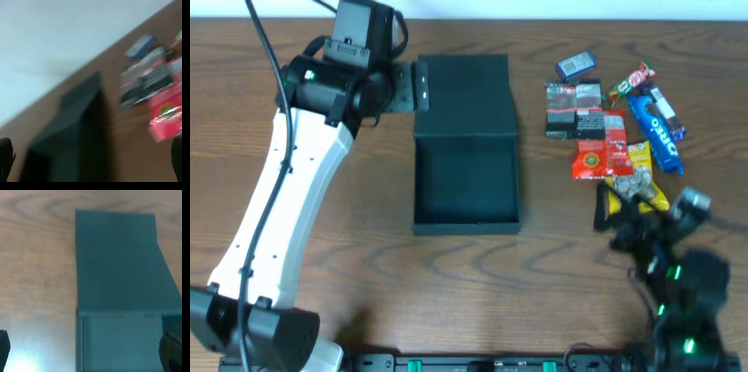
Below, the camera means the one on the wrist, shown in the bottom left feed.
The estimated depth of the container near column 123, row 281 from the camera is 32.3 cm.
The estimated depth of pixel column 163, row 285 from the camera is 32.8 cm.
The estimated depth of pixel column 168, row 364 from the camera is 8.8 cm.
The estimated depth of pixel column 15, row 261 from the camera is 34.9 cm.
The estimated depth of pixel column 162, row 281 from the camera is 33.5 cm.
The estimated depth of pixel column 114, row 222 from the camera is 39.9 cm.
